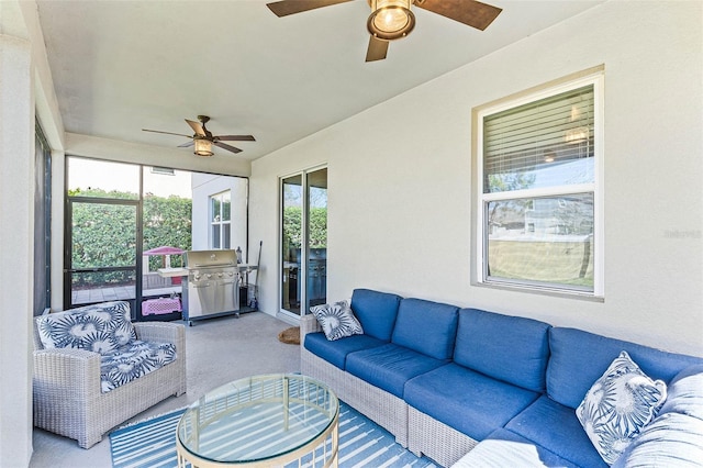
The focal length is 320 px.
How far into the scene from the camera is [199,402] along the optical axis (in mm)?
2027

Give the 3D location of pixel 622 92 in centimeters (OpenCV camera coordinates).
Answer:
(166, -87, 199)

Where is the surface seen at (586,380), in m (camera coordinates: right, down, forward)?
(1.30, 0.81, 1.80)

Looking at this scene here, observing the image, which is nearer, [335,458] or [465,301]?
[335,458]

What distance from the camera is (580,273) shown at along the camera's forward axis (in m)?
2.26

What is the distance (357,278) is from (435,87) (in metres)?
2.26

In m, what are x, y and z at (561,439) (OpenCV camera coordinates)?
(1.01, 0.99, 1.56)

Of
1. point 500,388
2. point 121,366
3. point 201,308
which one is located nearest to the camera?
point 500,388

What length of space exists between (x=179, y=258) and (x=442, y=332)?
5.26 meters

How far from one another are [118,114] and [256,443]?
420 cm

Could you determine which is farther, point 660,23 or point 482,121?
point 482,121

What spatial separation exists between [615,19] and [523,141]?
870 mm

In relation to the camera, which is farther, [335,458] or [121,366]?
[121,366]

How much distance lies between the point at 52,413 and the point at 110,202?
12.0 ft

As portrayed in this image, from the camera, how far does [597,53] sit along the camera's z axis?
209 cm

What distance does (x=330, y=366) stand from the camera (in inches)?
112

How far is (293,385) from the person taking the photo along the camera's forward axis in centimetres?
228

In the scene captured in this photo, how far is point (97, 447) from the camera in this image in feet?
7.16

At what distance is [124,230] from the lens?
16.8 feet

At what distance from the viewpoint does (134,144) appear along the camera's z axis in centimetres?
525

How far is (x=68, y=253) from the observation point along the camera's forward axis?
4617 millimetres

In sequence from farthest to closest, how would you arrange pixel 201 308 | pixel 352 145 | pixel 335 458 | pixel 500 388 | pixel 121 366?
pixel 201 308 > pixel 352 145 > pixel 121 366 > pixel 500 388 > pixel 335 458

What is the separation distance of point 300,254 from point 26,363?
11.8ft
